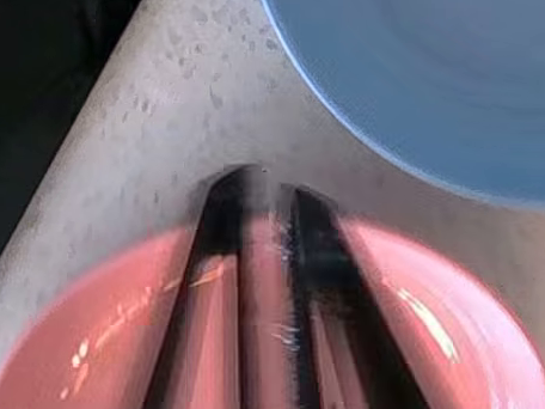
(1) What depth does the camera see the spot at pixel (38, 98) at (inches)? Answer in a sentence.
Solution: The spot at pixel (38, 98) appears at a camera distance of 9.4 in.
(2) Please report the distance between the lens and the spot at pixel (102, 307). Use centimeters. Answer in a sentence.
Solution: The distance between the lens and the spot at pixel (102, 307) is 25.6 cm.
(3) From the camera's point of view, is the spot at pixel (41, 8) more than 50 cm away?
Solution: no
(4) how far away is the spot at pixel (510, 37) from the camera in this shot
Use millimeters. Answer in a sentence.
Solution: From where the picture was taken, the spot at pixel (510, 37) is about 252 mm away.
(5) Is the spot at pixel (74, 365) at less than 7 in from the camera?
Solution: no
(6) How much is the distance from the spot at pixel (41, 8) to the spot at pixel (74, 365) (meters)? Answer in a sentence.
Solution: The 3D distance between the spot at pixel (41, 8) and the spot at pixel (74, 365) comes to 0.121 m.
